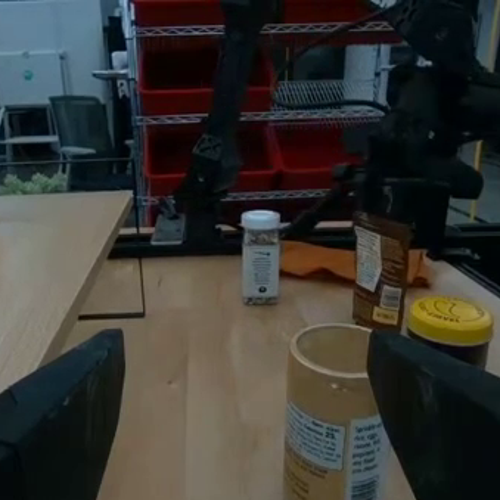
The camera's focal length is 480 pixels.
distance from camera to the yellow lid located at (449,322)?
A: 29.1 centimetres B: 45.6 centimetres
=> A
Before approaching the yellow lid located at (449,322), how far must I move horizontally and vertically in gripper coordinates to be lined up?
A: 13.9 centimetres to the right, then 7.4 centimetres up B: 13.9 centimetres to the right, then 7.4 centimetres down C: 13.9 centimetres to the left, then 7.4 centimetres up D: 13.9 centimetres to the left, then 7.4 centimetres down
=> B
